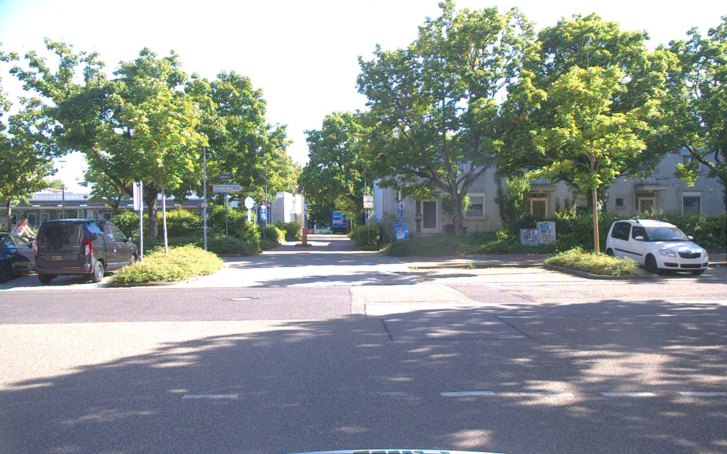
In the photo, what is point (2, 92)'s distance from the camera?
2776 cm

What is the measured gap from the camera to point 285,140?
4519cm

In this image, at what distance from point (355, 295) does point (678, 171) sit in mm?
27440

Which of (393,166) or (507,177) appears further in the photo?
(507,177)

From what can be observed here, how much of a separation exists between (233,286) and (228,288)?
45cm

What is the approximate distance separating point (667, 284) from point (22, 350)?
14008 mm

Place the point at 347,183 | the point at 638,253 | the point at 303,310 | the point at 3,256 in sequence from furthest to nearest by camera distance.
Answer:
the point at 347,183 > the point at 638,253 > the point at 3,256 > the point at 303,310

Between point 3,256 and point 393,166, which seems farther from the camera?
point 393,166

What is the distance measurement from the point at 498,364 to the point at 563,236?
2203 cm

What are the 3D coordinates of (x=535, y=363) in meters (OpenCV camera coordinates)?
(1.81, 1.45, 6.65)

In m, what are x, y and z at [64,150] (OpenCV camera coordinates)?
(-12.12, -2.78, 24.33)

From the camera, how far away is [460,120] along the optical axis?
94.1 ft

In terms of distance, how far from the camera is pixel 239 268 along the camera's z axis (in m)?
21.2

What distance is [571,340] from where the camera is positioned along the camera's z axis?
792 centimetres

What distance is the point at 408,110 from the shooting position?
28.6m

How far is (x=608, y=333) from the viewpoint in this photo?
8.45m

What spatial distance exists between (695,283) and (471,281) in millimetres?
5638

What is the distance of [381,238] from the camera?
1459 inches

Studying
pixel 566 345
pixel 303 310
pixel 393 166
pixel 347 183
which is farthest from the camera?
pixel 347 183

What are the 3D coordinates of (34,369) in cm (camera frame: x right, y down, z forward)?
(-369, 154, 674)

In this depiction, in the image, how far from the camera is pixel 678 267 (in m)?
18.1

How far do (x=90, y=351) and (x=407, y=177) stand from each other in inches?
1007

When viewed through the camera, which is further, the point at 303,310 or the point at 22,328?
the point at 303,310
